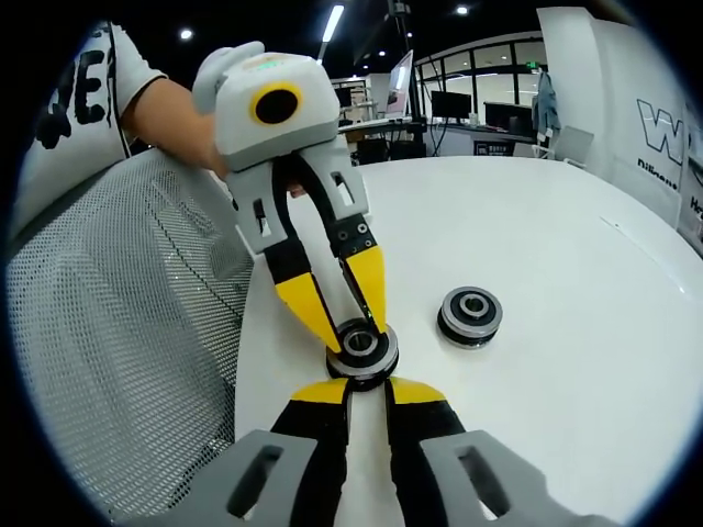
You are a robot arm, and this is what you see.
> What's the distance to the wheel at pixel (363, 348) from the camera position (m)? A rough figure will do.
0.13
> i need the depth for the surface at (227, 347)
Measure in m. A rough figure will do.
0.18
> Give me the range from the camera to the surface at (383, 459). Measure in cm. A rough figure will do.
9
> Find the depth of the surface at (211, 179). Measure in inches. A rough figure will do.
10
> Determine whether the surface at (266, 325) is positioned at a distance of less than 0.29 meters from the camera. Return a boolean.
True
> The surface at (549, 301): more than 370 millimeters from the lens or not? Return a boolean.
False
